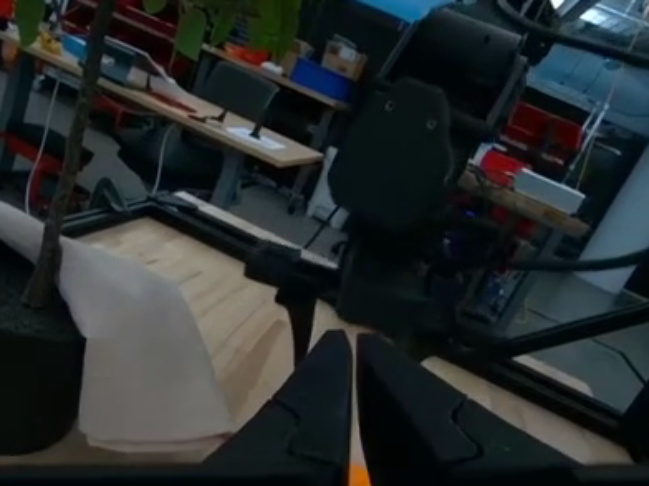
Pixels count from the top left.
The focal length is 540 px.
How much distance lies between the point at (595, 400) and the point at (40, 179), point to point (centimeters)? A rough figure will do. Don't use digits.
three hundred eleven centimetres
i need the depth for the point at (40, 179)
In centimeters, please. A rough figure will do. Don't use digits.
three hundred six centimetres
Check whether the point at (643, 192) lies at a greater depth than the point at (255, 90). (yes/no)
yes
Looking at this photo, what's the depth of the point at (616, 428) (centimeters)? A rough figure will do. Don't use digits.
seventy-six centimetres
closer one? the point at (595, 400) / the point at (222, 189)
the point at (595, 400)
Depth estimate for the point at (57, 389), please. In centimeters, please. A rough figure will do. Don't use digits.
thirty-one centimetres
